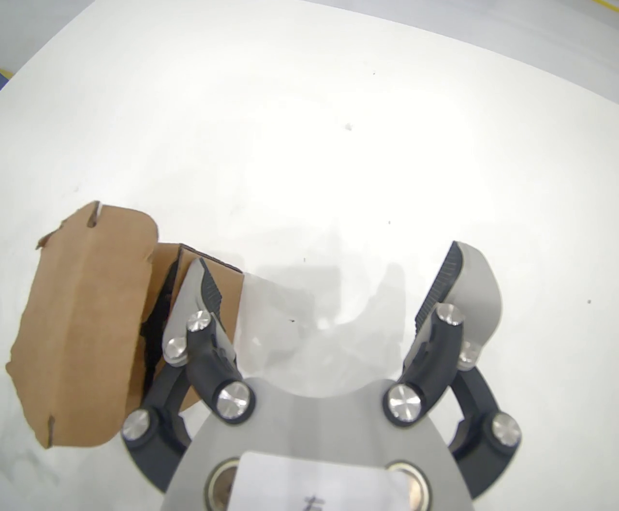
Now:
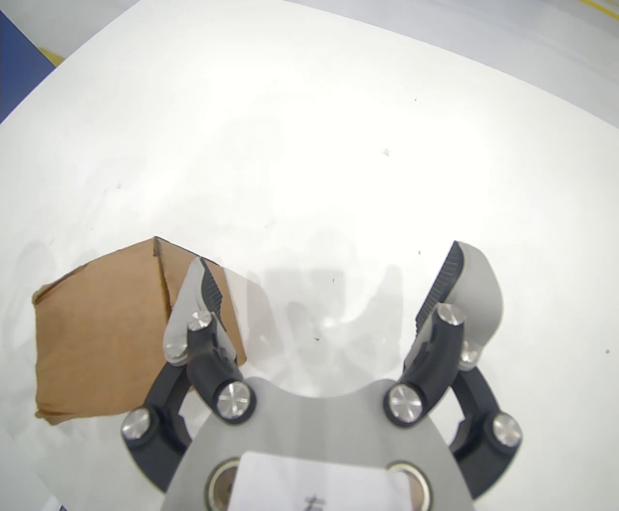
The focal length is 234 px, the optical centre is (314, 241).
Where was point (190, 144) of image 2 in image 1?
[147, 139]
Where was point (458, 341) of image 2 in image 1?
on the gripper
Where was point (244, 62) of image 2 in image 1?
[198, 52]
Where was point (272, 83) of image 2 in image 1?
[228, 70]
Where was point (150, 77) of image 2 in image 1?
[102, 77]
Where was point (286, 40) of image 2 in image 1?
[239, 27]
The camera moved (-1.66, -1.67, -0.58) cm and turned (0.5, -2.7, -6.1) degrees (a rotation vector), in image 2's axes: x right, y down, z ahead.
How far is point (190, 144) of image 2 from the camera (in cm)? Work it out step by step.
In image 1: (147, 139)
Lens distortion: too large to triangulate
Depth ≈ 24.9 cm
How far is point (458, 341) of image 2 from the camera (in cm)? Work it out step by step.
In image 1: it moves with the camera, so can't triangulate
Depth ≈ 6.7 cm
